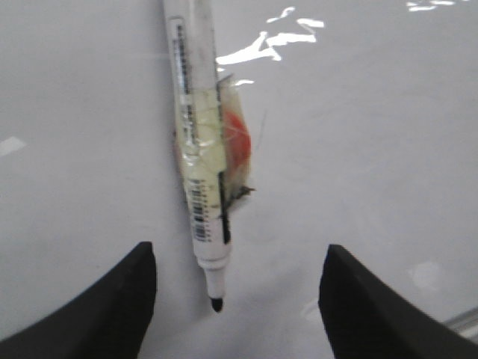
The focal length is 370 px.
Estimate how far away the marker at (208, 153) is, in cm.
13.5
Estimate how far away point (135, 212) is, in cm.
15.0
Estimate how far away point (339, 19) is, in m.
0.147
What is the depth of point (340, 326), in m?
0.098
